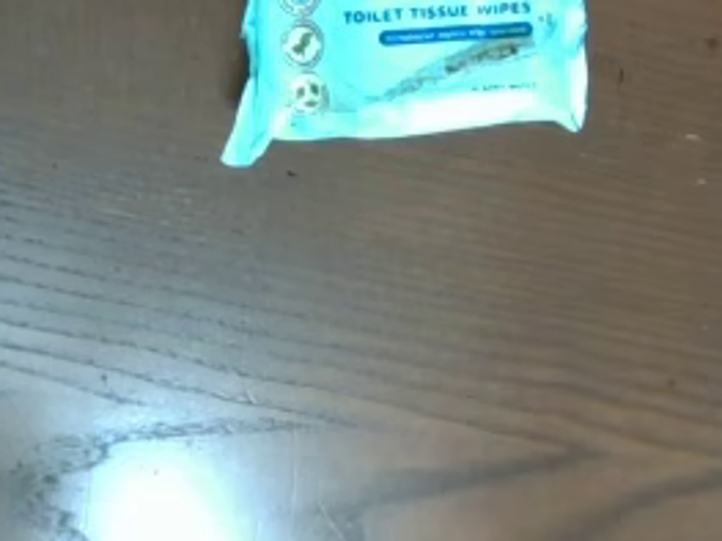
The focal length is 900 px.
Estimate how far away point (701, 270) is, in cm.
34.8
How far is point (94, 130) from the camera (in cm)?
29.0
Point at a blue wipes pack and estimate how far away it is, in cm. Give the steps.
Location: (415, 28)
Edge pixels: (246, 38), (582, 9)
Size in pixels = sqrt((582 - 246)^2 + (38 - 9)^2) = 337 px
True size ≈ 10.8 cm
Depth = focal length * true size / size in pixels = 900 * 10.8 / 337 = 28.8 cm
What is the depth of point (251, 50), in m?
0.271
